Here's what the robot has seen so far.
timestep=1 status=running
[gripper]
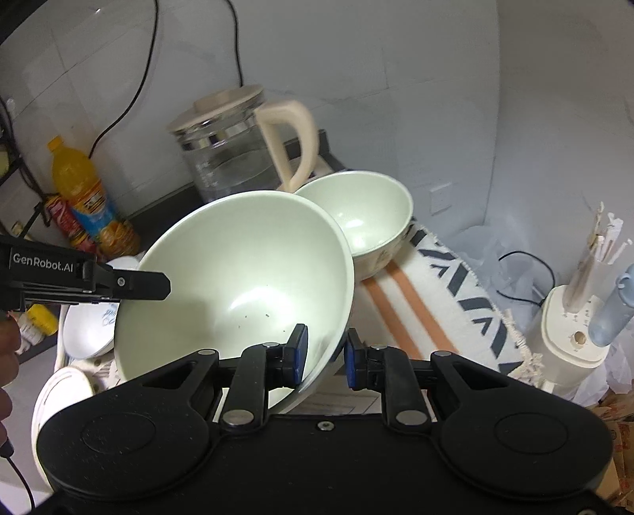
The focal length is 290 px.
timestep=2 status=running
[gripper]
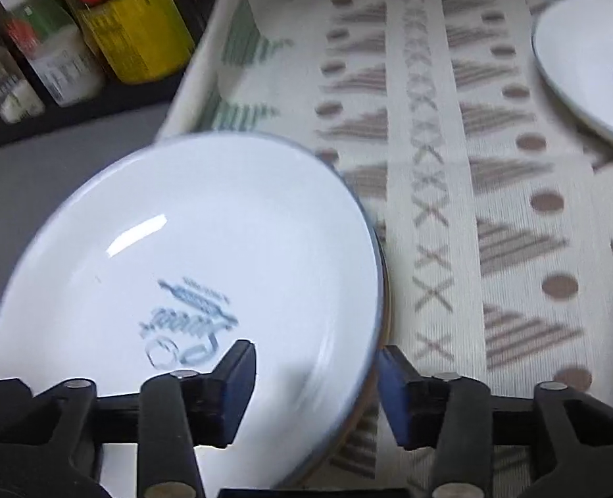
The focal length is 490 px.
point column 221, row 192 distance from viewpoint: 21.6 centimeters
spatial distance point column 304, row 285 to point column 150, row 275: 7.6 centimeters
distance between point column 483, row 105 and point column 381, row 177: 8.2 centimeters
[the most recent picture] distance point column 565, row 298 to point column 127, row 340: 19.3 centimeters
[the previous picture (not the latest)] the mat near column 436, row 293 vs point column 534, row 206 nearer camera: the mat near column 436, row 293
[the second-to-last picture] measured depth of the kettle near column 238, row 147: 34.2 centimeters
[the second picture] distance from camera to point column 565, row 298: 19.7 centimeters
